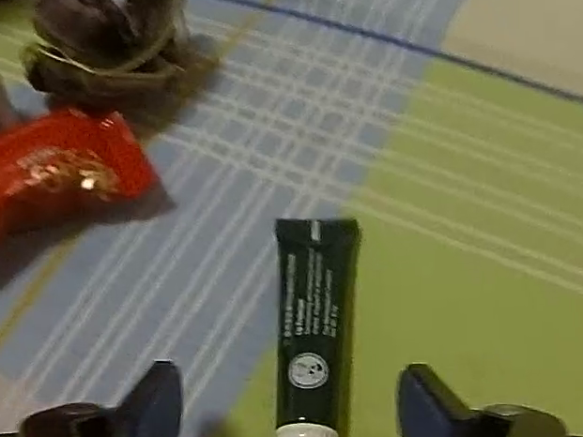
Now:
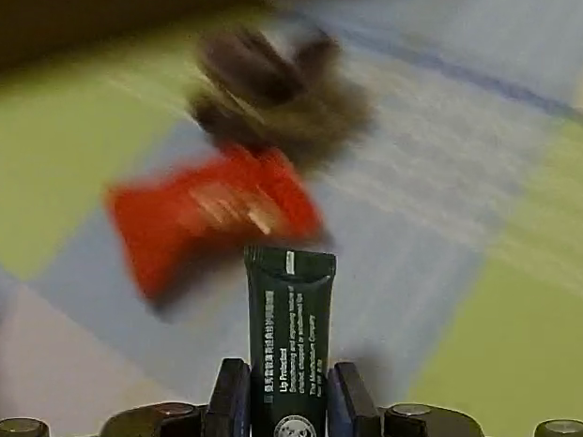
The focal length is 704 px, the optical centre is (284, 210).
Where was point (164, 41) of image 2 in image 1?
[17, 13]
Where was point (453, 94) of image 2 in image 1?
[309, 42]
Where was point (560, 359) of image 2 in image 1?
[432, 321]
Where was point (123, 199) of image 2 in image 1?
out of view
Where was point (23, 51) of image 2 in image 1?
out of view
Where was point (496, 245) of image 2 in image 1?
[354, 198]
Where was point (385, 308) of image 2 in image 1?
[229, 273]
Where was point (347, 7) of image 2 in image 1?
out of view
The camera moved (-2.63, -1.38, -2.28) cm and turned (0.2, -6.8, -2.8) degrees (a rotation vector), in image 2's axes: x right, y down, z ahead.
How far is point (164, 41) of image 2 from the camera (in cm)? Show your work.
Same point in image 1: (17, 13)
Lens distortion: too large to triangulate
Depth ≈ 33.3 cm
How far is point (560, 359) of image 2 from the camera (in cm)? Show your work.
Same point in image 1: (432, 321)
Lens distortion: too large to triangulate
Depth ≈ 21.2 cm
